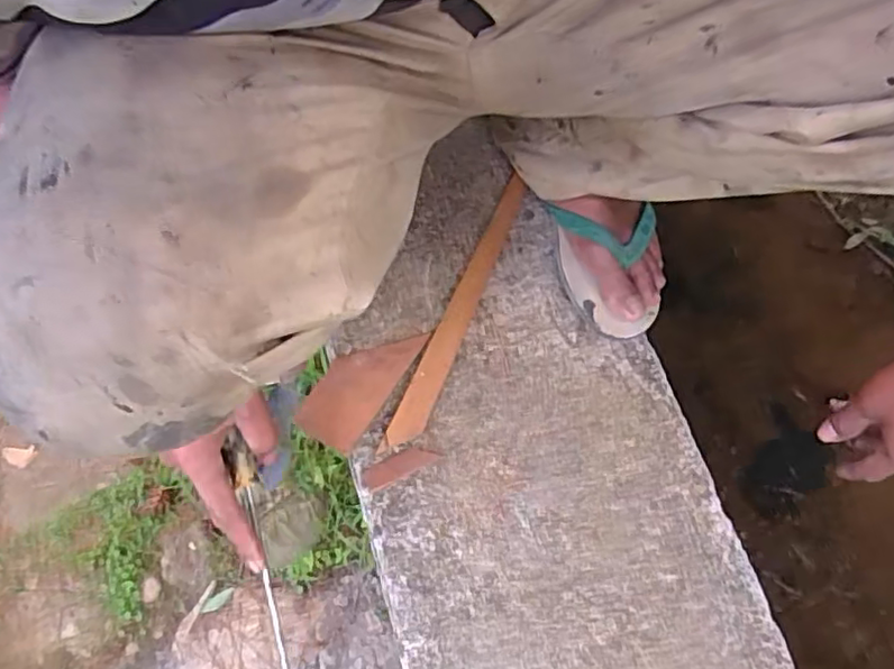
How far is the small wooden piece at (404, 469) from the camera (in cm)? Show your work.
Endpoints: (363, 486), (436, 452)
True span ≈ 6.9 cm
Span in pixels = √((436 − 363)² + (486 − 452)²) = 81 px
Focal length ≈ 680 px
Distance from the camera = focal length × true span / span in pixels = 680 × 6.9 / 81 = 57.9 cm
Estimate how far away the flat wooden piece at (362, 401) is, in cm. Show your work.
Endpoints: (428, 333), (340, 452)
True span ≈ 13.4 cm
Span in pixels = √((428 − 340)² + (452 − 333)²) = 148 px
Distance from the camera = focal length × true span / span in pixels = 680 × 13.4 / 148 = 61.6 cm
